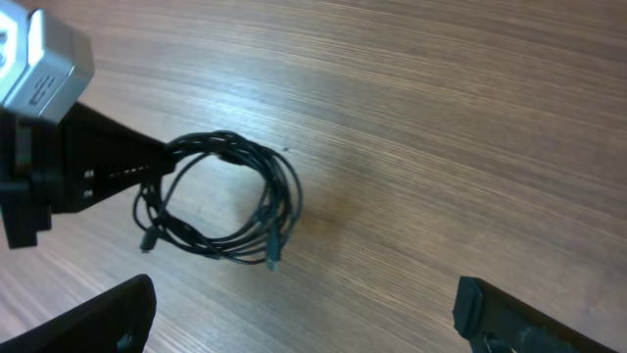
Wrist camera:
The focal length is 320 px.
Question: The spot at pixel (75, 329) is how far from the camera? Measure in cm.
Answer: Its depth is about 6.3 cm.

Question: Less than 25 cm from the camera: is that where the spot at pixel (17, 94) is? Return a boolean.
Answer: true

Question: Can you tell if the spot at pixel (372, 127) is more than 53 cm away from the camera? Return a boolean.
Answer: false

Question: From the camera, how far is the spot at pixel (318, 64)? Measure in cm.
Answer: Depth: 36.1 cm.

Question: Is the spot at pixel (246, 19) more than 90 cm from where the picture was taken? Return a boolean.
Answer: false

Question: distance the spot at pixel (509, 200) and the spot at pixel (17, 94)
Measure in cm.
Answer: It's about 34.9 cm.

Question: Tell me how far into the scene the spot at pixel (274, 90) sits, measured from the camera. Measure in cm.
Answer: Its depth is about 37.4 cm.

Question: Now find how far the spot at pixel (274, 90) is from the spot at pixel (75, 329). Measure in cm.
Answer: roughly 33.7 cm

